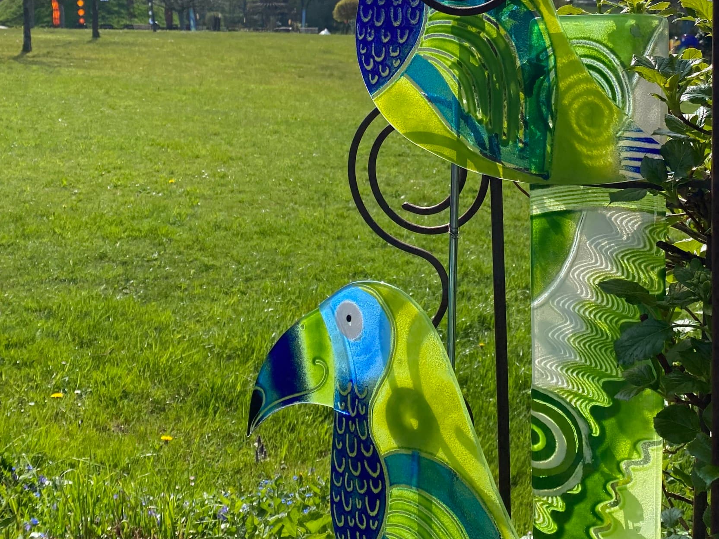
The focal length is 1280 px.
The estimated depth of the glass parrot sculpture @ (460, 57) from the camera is 104.2 cm.
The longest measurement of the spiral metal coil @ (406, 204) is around 20.4 cm.
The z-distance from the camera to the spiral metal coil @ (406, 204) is 135.3 cm.
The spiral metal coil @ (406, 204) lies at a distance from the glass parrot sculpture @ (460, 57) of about 34.2 cm.
